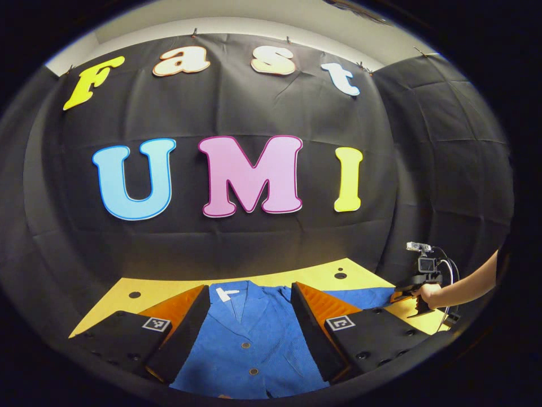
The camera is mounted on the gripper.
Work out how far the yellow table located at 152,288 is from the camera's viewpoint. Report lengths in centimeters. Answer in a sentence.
The camera depth at the yellow table located at 152,288 is 49.3 centimetres.
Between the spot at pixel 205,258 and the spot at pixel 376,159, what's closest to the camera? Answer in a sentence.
Of the spot at pixel 205,258 and the spot at pixel 376,159, the camera is closer to the spot at pixel 205,258.
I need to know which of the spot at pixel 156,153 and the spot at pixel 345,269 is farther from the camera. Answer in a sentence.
Between the spot at pixel 156,153 and the spot at pixel 345,269, the one lying at greater depth is the spot at pixel 345,269.
